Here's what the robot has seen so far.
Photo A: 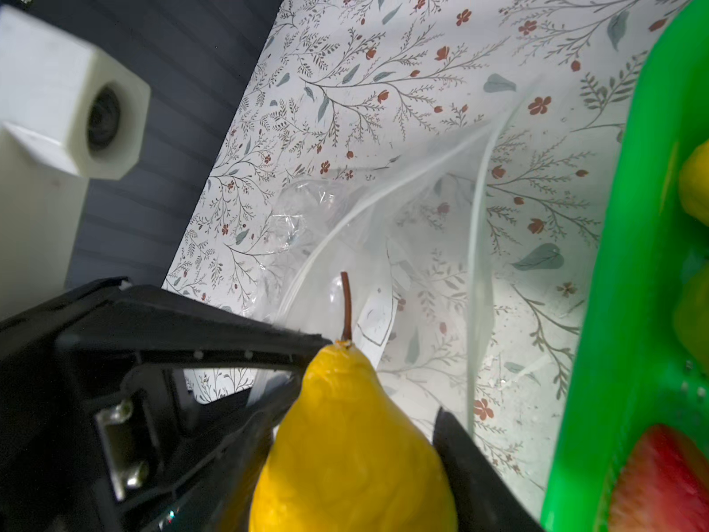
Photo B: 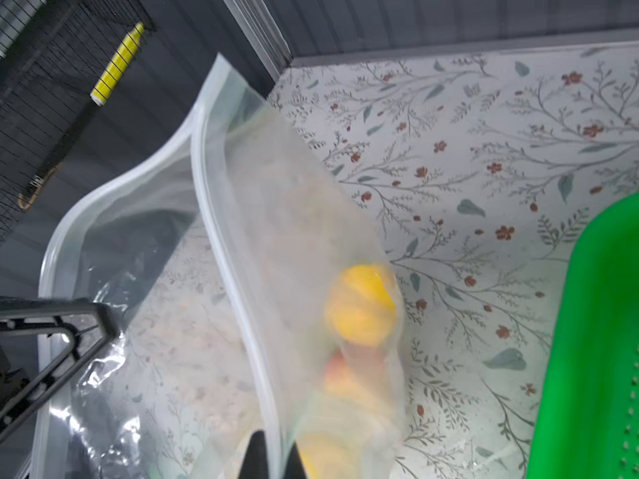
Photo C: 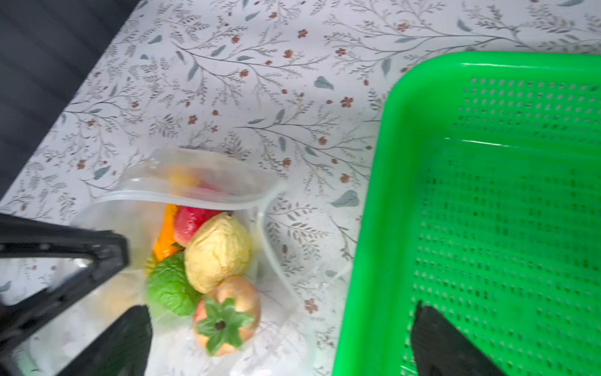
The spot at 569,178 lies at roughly 12.4 inches from the camera.
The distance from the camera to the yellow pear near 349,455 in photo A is 2.7 inches.
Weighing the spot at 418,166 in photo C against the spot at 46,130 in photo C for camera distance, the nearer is the spot at 418,166 in photo C.
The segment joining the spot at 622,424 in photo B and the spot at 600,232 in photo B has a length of 5.5 inches.
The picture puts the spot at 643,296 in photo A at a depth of 4.9 inches.
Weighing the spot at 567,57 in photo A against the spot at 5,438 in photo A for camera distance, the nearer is the spot at 5,438 in photo A.
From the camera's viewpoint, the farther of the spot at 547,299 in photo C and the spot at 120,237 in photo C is the spot at 547,299 in photo C.
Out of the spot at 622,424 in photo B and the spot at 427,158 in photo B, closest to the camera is the spot at 622,424 in photo B.
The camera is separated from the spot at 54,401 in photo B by 5.2 inches.
